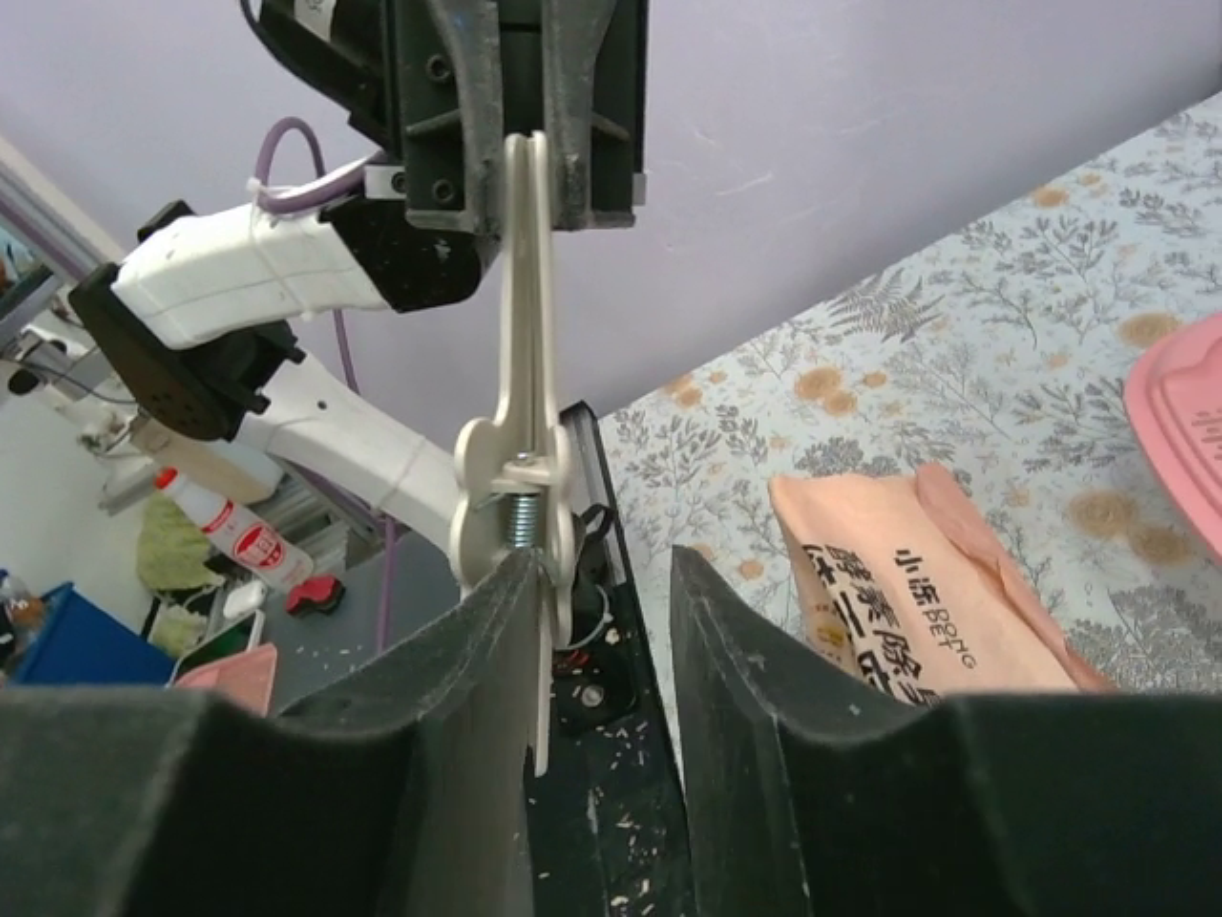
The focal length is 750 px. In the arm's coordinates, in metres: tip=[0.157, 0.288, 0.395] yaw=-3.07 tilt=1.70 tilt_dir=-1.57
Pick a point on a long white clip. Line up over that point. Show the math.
Long white clip: pixel (510, 457)
Where the gripper would land: below the image
Offset right in the image ≈ -0.011 m
Offset up in the image ≈ 0.017 m
Image right, in the arm's axes = (cos(yaw), sin(yaw)) = (cos(-3.07), sin(-3.07)) = (-0.997, -0.072)
Image up, in the arm's axes = (-sin(yaw), cos(yaw)) = (0.072, -0.997)
Move = offset right × image right + offset up × image up = -0.011 × (-0.997, -0.072) + 0.017 × (0.072, -0.997) = (0.012, -0.016) m
Goal = tip + move = (0.157, 0.288) + (0.012, -0.016) = (0.169, 0.272) m
Distance to move = √(0.012² + (-0.016)²) = 0.02000 m
Lined up before moving (within 0.02 m)? 0.02000 ≥ 0.02, so no
